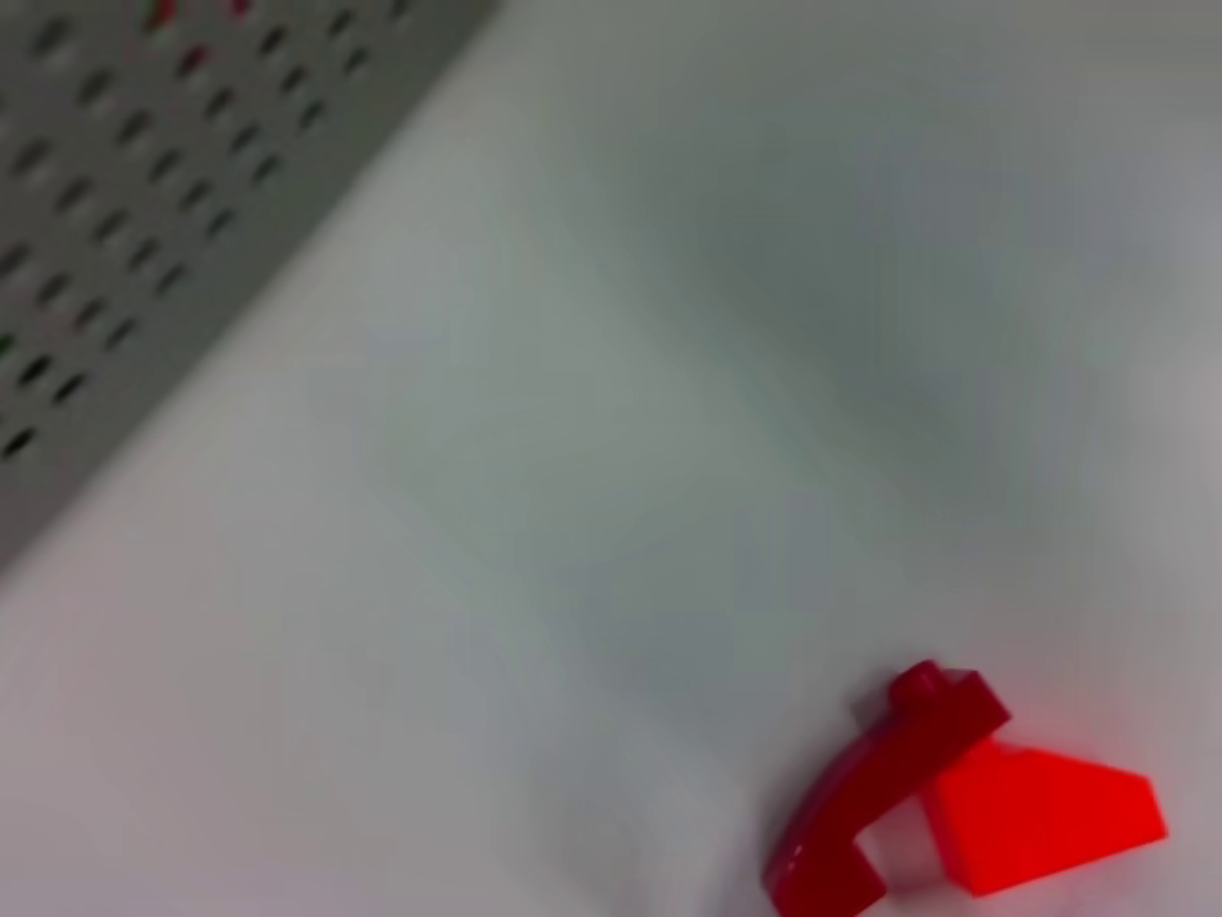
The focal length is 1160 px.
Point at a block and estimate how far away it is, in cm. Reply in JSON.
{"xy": [965, 803], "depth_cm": 18.2}
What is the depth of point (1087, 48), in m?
0.209
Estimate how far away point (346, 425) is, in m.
0.200
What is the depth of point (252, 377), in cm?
20.1
